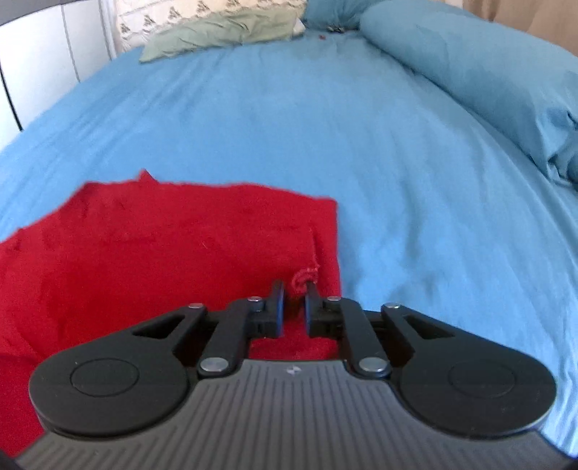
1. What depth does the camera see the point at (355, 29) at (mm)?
824 mm.
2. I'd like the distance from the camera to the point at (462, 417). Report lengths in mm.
38 mm.
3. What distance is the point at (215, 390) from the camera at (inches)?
2.0 in.
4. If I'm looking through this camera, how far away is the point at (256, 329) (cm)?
9.1 cm.
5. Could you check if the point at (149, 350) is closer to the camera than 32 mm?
No.
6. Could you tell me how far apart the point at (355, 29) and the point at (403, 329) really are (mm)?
1177 mm.
